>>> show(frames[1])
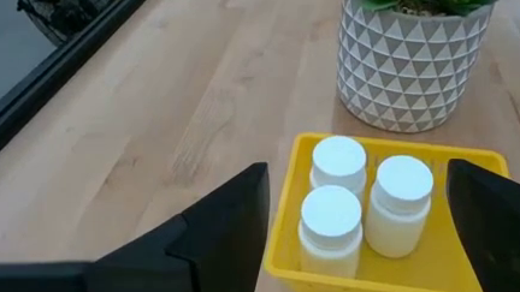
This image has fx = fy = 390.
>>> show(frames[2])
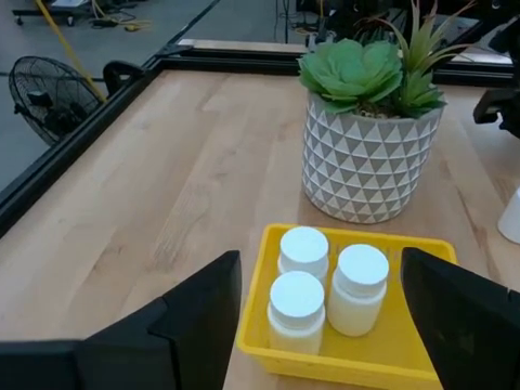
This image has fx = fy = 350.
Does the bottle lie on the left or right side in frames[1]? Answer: Right
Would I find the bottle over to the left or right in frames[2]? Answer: Right
